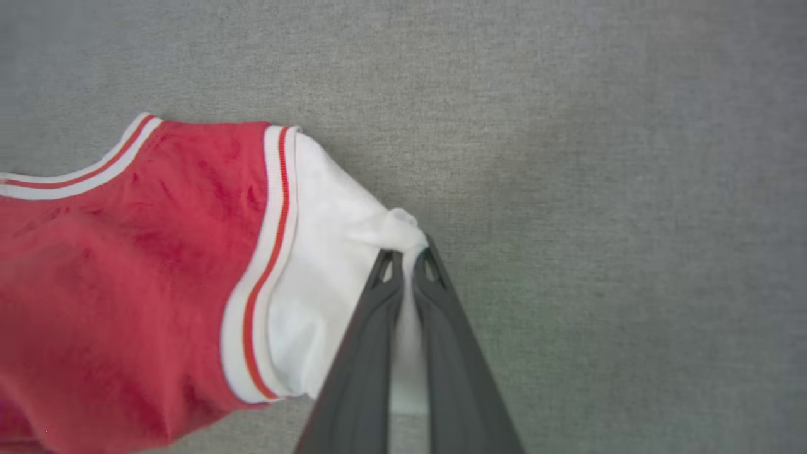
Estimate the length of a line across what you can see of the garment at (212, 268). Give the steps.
Actual size ≈ 14.2 cm
Opposite edges: (212, 125), (212, 422)
Size in the image = 422 − 125 = 297 px
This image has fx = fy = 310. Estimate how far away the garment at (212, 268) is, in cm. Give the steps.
Distance from the camera = focal length × actual size ÷ size in the image = 310 × 14.2 ÷ 297 = 14.8 cm
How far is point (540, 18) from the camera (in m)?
0.140
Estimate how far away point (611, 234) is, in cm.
12.6
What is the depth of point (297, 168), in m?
0.136
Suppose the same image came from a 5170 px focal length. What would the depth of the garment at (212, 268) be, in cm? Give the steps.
Distance from the camera = focal length × actual size ÷ size in the image = 5170 × 14.2 ÷ 297 = 247.2 cm
